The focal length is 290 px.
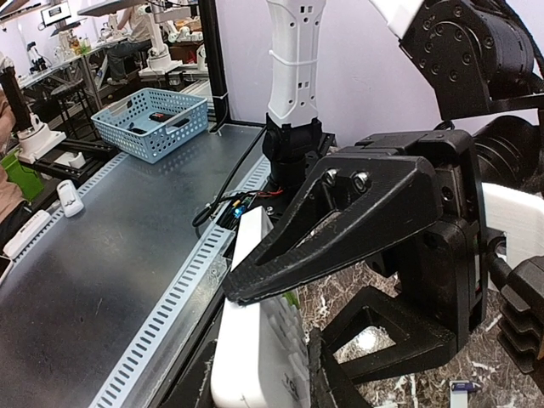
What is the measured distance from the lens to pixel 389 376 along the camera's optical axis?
107mm

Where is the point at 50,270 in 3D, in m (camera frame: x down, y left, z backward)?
(0.118, 0.381, -0.415)

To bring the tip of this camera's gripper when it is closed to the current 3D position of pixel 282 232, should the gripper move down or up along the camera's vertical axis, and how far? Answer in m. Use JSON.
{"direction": "up", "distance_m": 0.041}

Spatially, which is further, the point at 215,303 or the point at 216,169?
the point at 216,169

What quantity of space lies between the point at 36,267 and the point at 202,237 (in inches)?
13.09

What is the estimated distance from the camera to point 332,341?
135 mm

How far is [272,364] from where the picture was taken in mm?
75

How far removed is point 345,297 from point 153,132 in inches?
19.36

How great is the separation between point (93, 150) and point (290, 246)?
0.75m

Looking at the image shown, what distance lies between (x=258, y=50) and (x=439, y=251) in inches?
24.68

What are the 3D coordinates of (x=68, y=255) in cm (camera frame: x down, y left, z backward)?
(9.2, 35.4, -44.0)

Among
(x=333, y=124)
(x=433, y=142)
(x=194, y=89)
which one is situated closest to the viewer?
(x=433, y=142)

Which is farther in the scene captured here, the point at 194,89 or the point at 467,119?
the point at 194,89

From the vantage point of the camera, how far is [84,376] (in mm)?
283

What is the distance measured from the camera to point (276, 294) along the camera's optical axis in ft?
0.30

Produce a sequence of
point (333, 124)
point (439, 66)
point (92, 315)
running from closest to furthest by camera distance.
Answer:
point (439, 66)
point (92, 315)
point (333, 124)

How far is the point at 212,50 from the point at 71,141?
19.94 inches

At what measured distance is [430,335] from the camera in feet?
0.35

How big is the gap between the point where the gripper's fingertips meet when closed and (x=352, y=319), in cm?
6.5

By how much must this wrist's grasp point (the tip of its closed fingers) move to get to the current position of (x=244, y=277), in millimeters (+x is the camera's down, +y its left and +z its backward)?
(-27, 7, -4)

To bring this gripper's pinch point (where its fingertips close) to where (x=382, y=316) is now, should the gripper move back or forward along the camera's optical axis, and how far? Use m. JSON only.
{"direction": "forward", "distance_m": 0.038}

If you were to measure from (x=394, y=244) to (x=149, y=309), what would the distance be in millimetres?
365

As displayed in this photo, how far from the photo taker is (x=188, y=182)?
22.31 inches

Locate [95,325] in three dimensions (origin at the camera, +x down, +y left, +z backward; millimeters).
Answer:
(170, 238, -341)

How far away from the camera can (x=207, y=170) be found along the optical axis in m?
0.59

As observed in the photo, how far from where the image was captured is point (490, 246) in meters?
0.09

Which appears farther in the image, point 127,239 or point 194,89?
point 194,89
